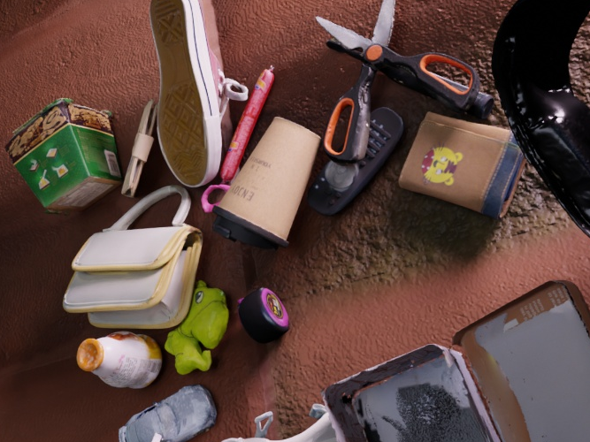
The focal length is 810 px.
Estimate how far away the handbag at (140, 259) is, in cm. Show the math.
Edge pixels: (162, 187), (162, 329)
Actual size across the view ≈ 17.1 cm
Apparent size = 329 - 187 = 142 px
Distance from the camera = focal length × actual size / apparent size = 810 × 17.1 / 142 = 97.5 cm
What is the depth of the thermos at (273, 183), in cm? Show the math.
Edge pixels: (286, 119), (245, 244)
Actual size across the view ≈ 14.5 cm
Apparent size = √((286 - 245)² + (244 - 119)²) = 132 px
Distance from the camera = focal length × actual size / apparent size = 810 × 14.5 / 132 = 89.0 cm
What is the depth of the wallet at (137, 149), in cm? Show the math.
Edge pixels: (155, 102), (126, 196)
Actual size across the view ≈ 12.3 cm
Apparent size = √((155 - 126)² + (196 - 102)²) = 98 px
Distance from the camera = focal length × actual size / apparent size = 810 × 12.3 / 98 = 101.7 cm
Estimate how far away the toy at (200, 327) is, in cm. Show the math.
Edge pixels: (218, 288), (178, 373)
Actual size across the view ≈ 10.7 cm
Apparent size = √((218 - 178)² + (373 - 288)²) = 94 px
Distance from the camera = focal length × actual size / apparent size = 810 × 10.7 / 94 = 92.2 cm
